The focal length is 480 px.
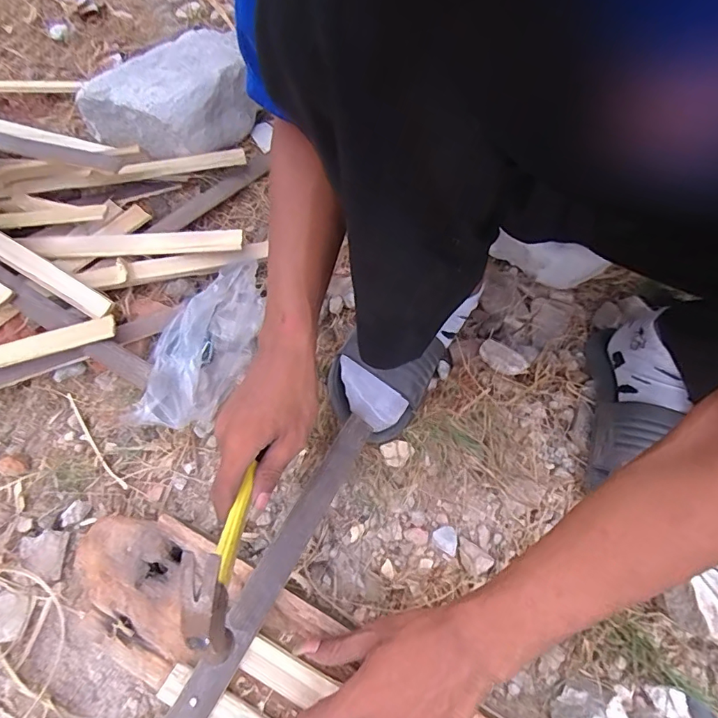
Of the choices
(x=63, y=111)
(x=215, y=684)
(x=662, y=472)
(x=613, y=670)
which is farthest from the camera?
(x=63, y=111)

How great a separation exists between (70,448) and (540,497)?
49.2 centimetres

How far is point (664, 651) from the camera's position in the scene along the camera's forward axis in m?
0.435

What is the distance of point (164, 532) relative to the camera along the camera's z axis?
42.5 centimetres

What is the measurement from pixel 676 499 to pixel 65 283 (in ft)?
1.936

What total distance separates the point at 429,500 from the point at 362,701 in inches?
8.03

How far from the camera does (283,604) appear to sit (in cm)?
39.9

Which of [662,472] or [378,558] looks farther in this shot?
[378,558]

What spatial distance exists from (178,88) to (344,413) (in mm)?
467

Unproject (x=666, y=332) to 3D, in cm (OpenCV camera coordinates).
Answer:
(31.5, -2.7, 49.1)

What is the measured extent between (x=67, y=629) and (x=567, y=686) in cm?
44.1

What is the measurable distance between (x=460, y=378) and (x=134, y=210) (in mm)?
452

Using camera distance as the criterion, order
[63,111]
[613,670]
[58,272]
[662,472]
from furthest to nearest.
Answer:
1. [63,111]
2. [58,272]
3. [613,670]
4. [662,472]

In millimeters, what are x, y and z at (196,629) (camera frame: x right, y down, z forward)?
(-99, 165, 293)

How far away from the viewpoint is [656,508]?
270 mm

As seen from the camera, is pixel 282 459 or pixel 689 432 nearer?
pixel 689 432

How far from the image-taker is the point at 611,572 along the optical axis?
27.8cm

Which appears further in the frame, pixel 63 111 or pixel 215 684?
pixel 63 111

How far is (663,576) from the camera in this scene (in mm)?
269

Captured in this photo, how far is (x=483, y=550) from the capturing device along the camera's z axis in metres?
0.468

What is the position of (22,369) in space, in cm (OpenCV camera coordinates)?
(-35.3, 1.1, 50.4)

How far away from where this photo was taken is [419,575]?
45.6 centimetres

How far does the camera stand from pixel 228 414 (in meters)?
0.375
